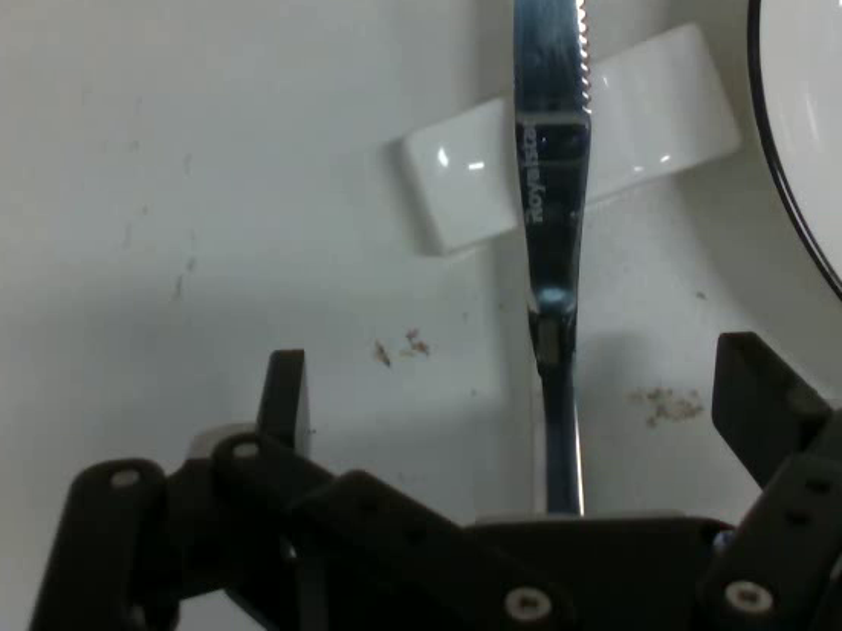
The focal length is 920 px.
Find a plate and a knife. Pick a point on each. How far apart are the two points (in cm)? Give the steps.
Plate: at (799, 81), depth: about 20.2 cm
Knife: at (549, 187), depth: about 21.6 cm
Offset across the image: about 5.5 cm
Depth offset = 21.6 - 20.2 = 1.4 cm
Straight-line distance = sqrt(offset across the image^2 + depth offset^2) = sqrt(5.5^2 + 1.4^2) = 5.7 cm
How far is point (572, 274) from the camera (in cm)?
22.1
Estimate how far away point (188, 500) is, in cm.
13.4
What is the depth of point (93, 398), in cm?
24.5
